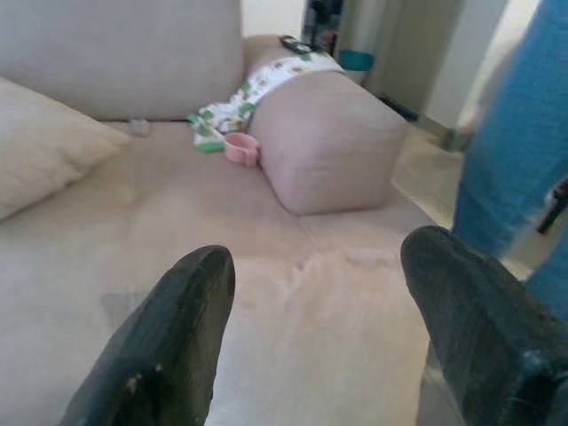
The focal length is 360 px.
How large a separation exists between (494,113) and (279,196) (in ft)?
1.706

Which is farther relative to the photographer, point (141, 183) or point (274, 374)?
point (141, 183)

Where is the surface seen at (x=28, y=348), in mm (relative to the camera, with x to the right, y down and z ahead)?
(-293, 152, 409)

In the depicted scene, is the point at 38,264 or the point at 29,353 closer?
the point at 29,353

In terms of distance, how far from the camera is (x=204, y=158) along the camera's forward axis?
0.771 metres

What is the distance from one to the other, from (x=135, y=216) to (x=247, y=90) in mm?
440

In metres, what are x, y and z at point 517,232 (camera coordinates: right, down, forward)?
(0.550, 0.040, 0.830)

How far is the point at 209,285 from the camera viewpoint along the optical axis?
76 millimetres

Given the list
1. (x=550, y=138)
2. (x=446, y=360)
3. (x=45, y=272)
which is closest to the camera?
(x=446, y=360)

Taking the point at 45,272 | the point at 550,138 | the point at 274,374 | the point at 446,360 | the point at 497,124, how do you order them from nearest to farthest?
the point at 446,360 < the point at 274,374 < the point at 45,272 < the point at 550,138 < the point at 497,124

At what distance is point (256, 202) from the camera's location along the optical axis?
66.7 centimetres

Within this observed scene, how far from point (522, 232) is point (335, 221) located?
496mm

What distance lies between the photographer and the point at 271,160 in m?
0.709

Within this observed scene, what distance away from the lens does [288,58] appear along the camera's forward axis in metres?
0.860

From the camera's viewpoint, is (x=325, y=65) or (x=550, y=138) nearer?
(x=550, y=138)

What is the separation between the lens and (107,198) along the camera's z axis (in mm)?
614

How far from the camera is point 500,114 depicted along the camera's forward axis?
29.83 inches

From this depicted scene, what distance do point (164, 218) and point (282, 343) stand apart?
0.334 m

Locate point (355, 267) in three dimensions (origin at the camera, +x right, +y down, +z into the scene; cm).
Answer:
(8.2, 5.9, 40.6)

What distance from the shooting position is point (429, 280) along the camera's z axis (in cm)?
8.7

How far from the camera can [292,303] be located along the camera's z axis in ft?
1.212

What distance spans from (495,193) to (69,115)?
0.875m

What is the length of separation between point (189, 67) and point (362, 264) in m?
0.704
